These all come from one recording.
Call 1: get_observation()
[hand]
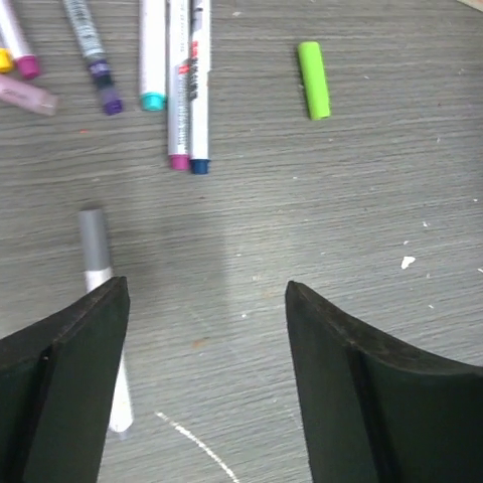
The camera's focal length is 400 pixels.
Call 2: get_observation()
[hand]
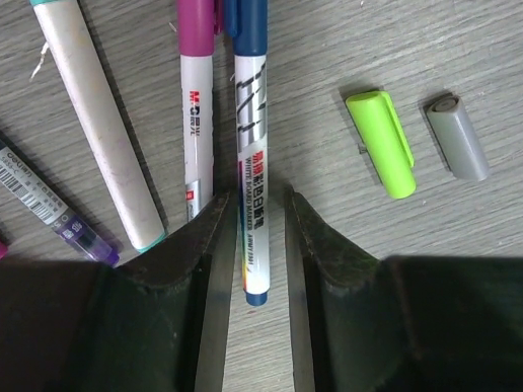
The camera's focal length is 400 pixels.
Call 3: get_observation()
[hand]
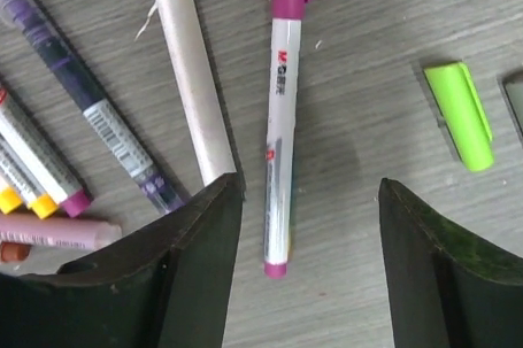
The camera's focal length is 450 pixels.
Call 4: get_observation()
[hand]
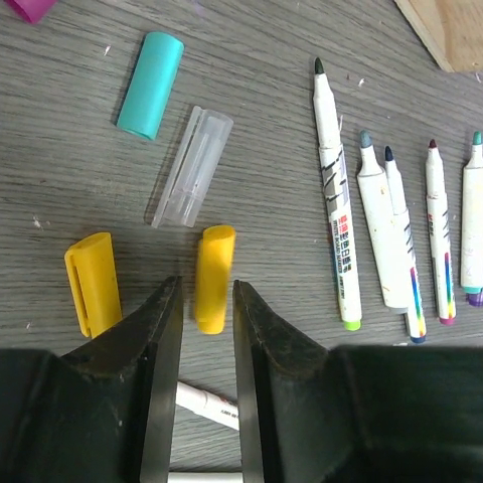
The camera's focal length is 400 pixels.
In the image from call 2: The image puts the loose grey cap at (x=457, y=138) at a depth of five inches.
